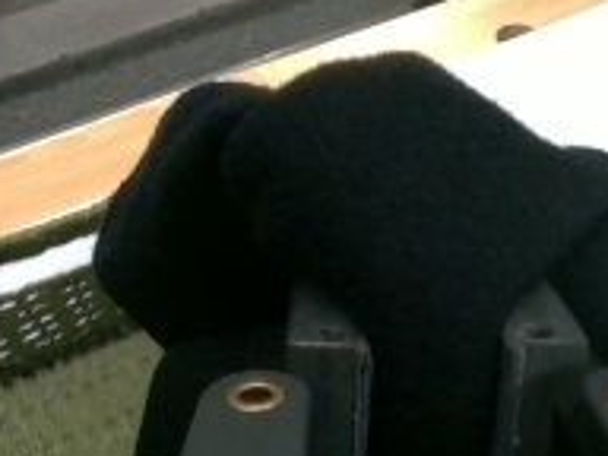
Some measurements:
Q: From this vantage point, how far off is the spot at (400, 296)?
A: 85 mm.
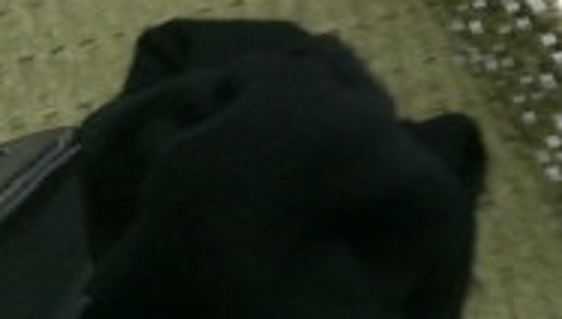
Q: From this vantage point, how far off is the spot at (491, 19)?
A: 238 mm.
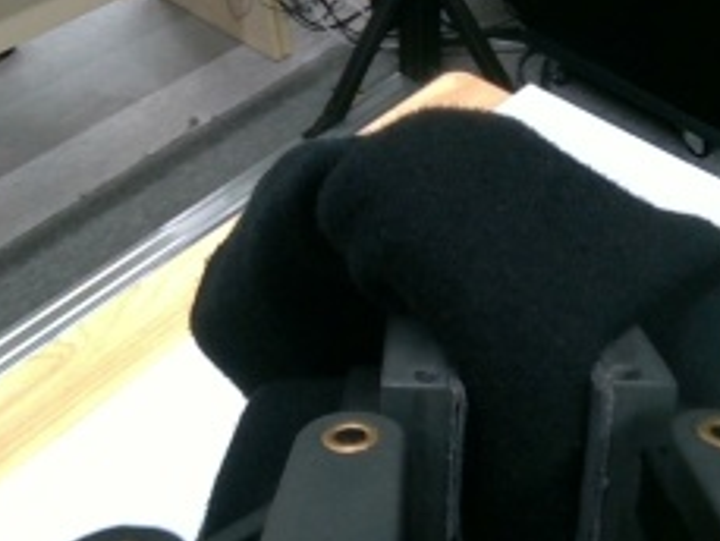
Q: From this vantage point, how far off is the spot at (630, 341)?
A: 84 mm.
